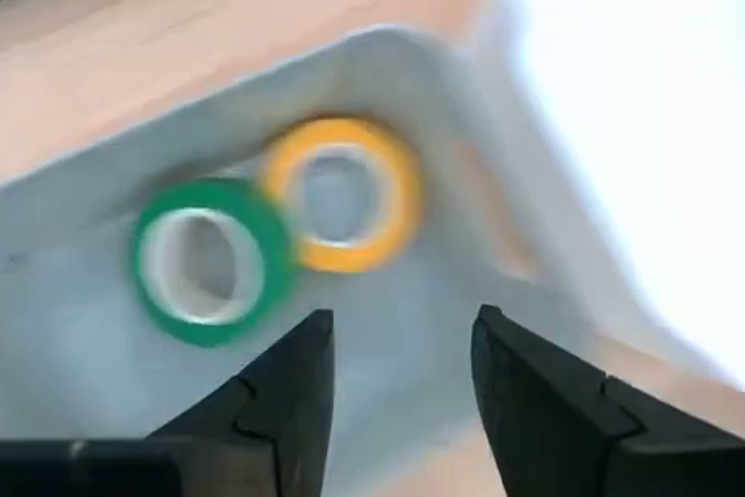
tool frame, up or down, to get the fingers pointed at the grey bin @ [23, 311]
Go down.

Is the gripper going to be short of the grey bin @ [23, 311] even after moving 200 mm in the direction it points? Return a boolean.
false

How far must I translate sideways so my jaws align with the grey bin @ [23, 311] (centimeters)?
14.0 cm left, approximately.

